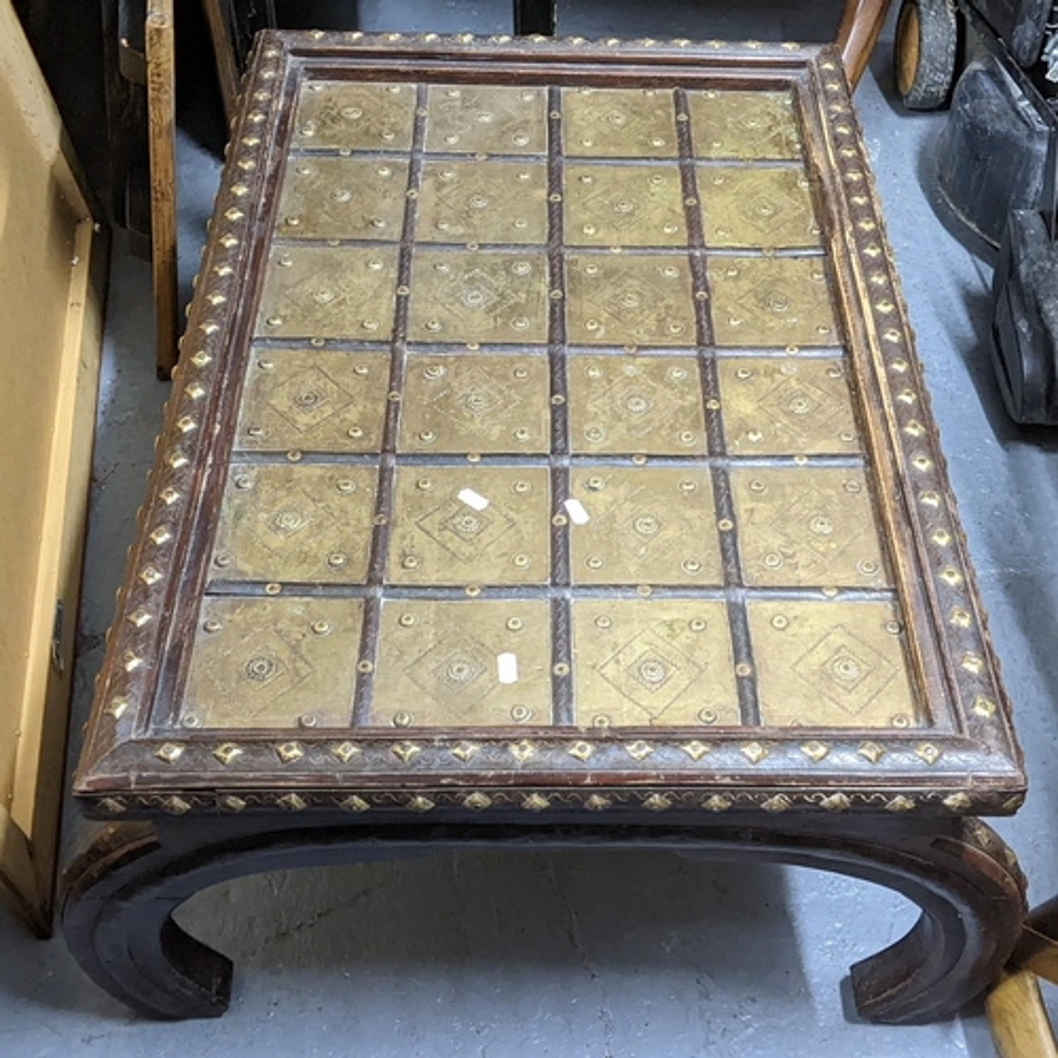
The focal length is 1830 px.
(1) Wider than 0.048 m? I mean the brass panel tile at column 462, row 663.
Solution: yes
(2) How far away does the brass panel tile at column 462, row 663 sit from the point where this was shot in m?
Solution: about 1.21 m
